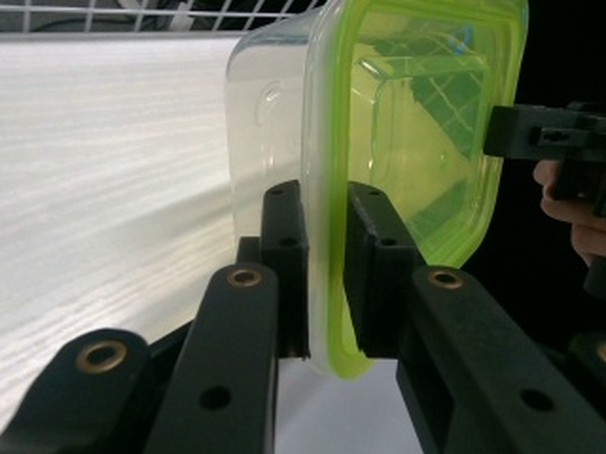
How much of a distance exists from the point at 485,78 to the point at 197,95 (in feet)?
1.16

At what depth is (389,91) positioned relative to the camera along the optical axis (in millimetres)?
181

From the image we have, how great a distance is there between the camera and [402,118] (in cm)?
18.7

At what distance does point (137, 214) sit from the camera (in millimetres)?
363

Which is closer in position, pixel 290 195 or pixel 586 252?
pixel 290 195

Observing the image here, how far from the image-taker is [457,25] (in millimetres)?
179

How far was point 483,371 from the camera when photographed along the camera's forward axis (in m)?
0.06

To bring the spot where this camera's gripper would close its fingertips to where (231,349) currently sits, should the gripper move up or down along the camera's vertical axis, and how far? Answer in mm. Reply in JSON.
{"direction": "down", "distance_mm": 22}

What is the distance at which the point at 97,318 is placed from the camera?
0.30 metres

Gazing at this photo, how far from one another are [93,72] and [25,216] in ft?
0.56

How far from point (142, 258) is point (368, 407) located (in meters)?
0.26

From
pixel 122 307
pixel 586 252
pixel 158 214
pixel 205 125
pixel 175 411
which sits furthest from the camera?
pixel 205 125

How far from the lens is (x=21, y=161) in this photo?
32.4cm

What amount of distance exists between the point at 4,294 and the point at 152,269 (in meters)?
0.10

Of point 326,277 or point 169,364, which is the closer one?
point 169,364

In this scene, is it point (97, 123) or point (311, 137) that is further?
point (97, 123)

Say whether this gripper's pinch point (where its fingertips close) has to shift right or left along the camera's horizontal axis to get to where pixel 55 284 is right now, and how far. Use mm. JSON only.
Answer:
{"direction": "left", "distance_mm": 185}

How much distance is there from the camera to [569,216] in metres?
0.27

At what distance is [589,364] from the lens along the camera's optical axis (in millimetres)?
59

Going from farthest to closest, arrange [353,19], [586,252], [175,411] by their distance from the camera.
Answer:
[586,252], [353,19], [175,411]

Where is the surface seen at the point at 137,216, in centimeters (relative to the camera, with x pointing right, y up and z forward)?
(-14.8, 0.9, 36.2)

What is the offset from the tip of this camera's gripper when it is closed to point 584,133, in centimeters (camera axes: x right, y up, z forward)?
(13.1, 4.0, 8.9)

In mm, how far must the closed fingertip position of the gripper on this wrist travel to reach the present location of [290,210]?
11

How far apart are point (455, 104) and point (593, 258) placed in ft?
0.54

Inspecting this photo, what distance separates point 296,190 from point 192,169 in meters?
0.34

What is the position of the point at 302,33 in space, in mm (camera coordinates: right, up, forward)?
(0, 57, 120)

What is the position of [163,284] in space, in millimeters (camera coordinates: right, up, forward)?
(-118, -49, 344)
